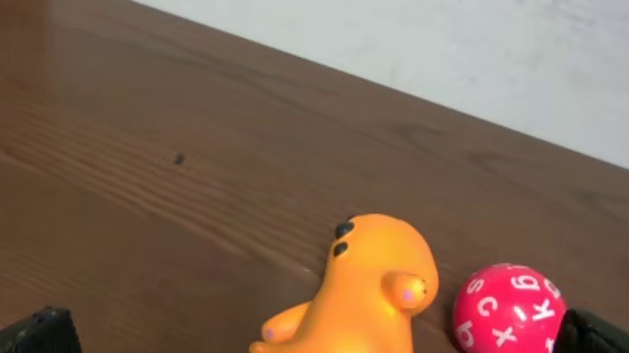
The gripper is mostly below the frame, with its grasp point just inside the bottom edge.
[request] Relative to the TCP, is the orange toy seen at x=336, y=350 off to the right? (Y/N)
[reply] Y
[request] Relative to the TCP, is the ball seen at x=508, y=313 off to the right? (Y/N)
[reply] Y
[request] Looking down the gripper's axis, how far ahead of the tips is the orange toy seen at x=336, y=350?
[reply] That'd be 9.1 centimetres.
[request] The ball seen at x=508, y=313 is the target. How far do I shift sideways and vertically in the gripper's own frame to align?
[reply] Go 11.3 centimetres right and 12.9 centimetres down.
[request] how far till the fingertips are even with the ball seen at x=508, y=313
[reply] Close to 14.4 centimetres.
